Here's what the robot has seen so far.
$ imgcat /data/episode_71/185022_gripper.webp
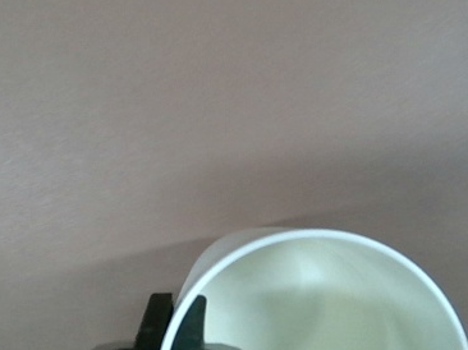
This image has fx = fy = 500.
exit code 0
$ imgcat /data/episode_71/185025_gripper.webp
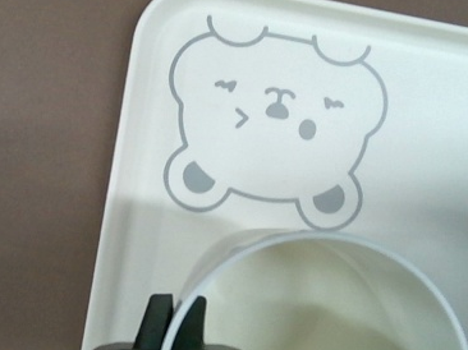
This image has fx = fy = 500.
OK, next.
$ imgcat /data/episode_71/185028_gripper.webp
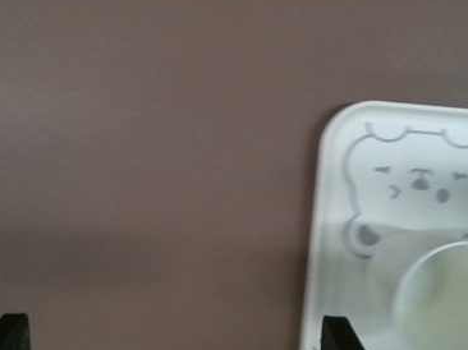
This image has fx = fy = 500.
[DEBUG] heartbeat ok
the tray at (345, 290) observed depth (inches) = 13.2
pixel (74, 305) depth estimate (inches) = 13.2
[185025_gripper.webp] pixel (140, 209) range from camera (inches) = 8.8
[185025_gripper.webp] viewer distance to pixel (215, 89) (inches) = 8.9
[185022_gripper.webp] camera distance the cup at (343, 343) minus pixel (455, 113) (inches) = -1.3
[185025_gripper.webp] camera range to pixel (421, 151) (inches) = 9.5
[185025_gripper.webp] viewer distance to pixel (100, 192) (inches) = 8.8
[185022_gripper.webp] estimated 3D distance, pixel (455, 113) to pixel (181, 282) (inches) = 5.7
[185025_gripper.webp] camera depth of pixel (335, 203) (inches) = 9.3
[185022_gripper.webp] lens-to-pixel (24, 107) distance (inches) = 8.5
